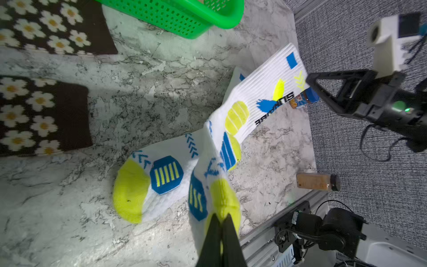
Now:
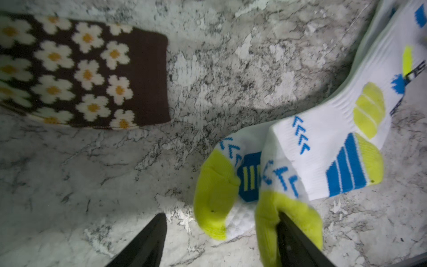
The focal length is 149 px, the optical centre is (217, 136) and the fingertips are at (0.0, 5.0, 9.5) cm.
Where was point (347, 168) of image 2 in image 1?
[226, 155]
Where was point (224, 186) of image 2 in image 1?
[137, 182]
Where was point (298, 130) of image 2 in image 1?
[189, 139]
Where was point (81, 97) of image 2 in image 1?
[4, 133]
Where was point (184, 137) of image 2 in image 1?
[105, 156]
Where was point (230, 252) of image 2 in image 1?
[151, 236]
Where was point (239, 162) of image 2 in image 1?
[148, 165]
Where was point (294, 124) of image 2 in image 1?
[186, 136]
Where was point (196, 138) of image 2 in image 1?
[115, 156]
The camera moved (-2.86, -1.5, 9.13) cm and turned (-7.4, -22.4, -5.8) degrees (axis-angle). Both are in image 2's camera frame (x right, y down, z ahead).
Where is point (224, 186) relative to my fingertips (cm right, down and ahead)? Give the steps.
Same point in image 1: (137, 182)
Lens distortion: small
With the camera's turn undone = (137, 182) rotated by (7.4, 22.4, 5.8) degrees = (200, 153)
Disparity in y = 153 − 186 = -33 px
Pixels from centre = 153 − 136 = 17 px
Depth = (focal length × move down − pixels from centre × move ahead) ÷ disparity = (149 × (-1.5) − 17 × 9.13) ÷ (-33) = (-223.5 − 155.21) ÷ (-33) = -378.71 ÷ (-33) = 11.5 cm
Right of the camera ≈ 0.5 cm
Down from the camera ≈ 3.6 cm
From the fingertips = (right, down, depth) − fingertips = (0.5, 3.6, 11.5) − (0.0, 5.0, 9.5) = (0.5, -1.4, 2.0) cm
Is that point where the fingertips would close? no
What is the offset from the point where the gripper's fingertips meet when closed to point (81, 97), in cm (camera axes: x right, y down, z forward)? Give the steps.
Same point in image 1: (4, 133)
Lens distortion: small
With the camera's turn undone = (4, 133) rotated by (7.4, 22.4, 5.8) degrees = (121, 105)
Disparity in x = 121 − 81 = 40 px
Pixels from centre = 121 − 217 = -96 px
Depth = (focal length × move right − pixels from centre × move ahead) ÷ disparity = (149 × (-2.86) − (-96) × 9.13) ÷ 40 = (-426.14 − (-876.48)) ÷ 40 = 450.34 ÷ 40 = 11.3 cm
Right of the camera ≈ -10.4 cm
Down from the camera ≈ -2.7 cm
From the fingertips = (right, down, depth) − fingertips = (-10.4, -2.7, 11.3) − (0.0, 5.0, 9.5) = (-10.4, -7.7, 1.8) cm
Is that point where the fingertips would close? no
